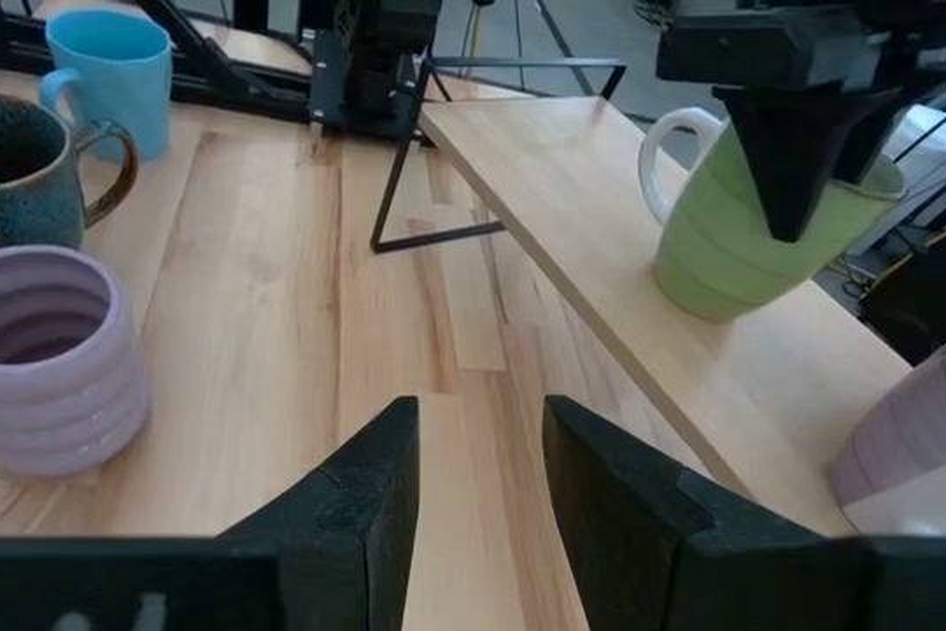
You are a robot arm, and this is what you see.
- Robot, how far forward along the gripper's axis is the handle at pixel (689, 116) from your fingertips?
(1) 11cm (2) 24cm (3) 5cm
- (2) 24cm
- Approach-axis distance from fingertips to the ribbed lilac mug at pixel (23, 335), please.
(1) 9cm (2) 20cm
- (2) 20cm
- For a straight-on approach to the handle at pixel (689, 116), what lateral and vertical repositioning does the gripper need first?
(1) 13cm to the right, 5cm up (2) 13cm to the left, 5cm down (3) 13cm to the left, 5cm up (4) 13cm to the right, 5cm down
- (1) 13cm to the right, 5cm up
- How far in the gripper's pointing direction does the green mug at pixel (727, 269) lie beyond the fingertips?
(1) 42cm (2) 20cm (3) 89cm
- (2) 20cm
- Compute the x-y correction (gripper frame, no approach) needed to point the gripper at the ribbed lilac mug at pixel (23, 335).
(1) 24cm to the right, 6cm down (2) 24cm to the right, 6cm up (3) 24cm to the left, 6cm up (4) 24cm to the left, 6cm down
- (4) 24cm to the left, 6cm down
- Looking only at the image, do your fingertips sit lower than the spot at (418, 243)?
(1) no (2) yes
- (2) yes
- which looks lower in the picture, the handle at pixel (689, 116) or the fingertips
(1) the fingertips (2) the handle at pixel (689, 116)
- (1) the fingertips
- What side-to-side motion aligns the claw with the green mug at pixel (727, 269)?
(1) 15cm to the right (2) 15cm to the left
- (1) 15cm to the right
